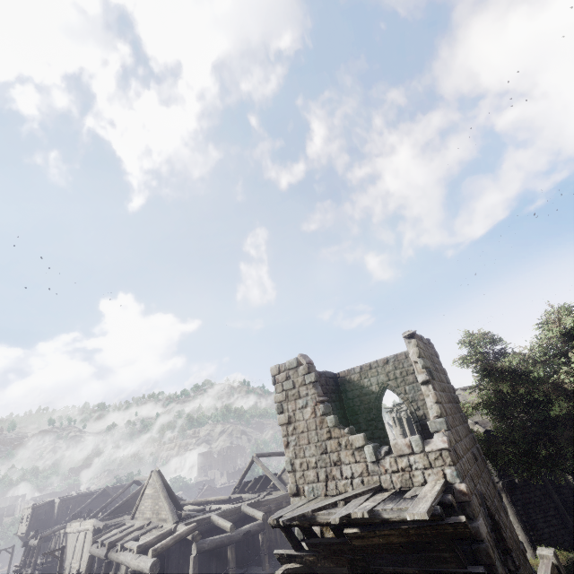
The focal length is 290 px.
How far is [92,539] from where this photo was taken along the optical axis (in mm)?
20922

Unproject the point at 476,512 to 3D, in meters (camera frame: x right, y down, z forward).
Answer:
(5.20, 6.18, 7.87)

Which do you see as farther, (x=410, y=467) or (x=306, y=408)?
(x=306, y=408)

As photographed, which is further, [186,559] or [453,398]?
[186,559]

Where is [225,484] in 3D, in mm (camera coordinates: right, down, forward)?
(-14570, 46899, 68062)

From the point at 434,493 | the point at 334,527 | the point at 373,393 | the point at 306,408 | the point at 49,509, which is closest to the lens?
the point at 434,493

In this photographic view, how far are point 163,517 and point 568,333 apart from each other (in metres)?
25.3

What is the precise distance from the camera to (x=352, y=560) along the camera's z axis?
7.98m

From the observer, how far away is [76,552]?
27516 mm

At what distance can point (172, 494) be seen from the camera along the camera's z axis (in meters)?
22.8

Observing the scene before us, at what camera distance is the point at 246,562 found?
18531 mm

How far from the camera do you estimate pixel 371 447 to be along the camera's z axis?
9531mm

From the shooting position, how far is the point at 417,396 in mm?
14156

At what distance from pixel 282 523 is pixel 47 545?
49571 millimetres

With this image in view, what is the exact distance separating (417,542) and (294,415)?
555 centimetres

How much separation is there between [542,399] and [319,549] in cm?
1012

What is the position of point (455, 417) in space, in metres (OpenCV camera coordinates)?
(6.54, 5.07, 11.16)

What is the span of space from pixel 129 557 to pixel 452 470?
18334 mm

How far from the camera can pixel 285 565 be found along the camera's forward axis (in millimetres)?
9031

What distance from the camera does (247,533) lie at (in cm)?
1752

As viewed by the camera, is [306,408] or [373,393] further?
[373,393]

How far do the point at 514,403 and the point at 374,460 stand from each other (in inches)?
295

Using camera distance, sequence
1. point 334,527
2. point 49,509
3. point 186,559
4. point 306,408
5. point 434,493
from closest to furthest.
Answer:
1. point 434,493
2. point 334,527
3. point 306,408
4. point 186,559
5. point 49,509
